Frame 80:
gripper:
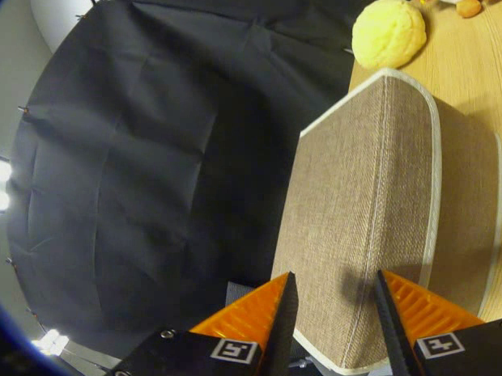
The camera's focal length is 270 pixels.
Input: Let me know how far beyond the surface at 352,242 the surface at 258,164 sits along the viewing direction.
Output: by 95.4 centimeters
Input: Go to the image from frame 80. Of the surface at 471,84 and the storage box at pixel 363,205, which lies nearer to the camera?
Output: Pretty sure it's the storage box at pixel 363,205.
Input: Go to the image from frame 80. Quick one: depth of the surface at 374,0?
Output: I'd estimate 60.2 centimeters.
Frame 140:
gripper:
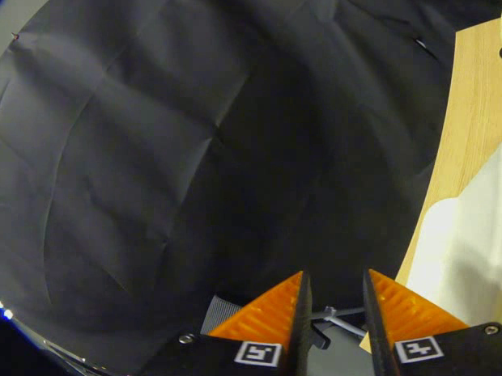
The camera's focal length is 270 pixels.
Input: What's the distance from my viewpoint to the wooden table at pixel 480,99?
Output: It's roughly 32.9 centimeters from the lens.
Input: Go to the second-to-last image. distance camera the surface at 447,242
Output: It's 15.4 centimeters away.
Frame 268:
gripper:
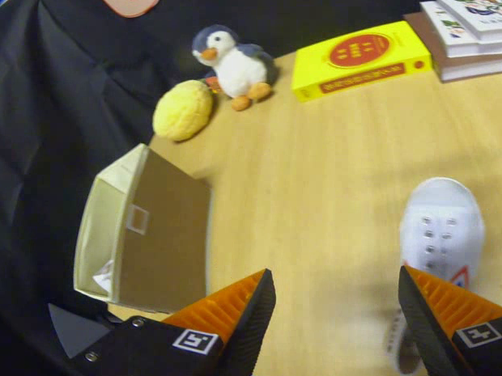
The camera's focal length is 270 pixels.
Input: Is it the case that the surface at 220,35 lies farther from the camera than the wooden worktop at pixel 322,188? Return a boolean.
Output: True
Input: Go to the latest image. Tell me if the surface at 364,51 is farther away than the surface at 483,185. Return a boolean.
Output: True
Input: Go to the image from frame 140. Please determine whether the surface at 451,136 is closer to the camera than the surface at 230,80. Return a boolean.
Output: True
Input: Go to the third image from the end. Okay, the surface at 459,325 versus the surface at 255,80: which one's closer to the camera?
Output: The surface at 459,325 is the nearer one.
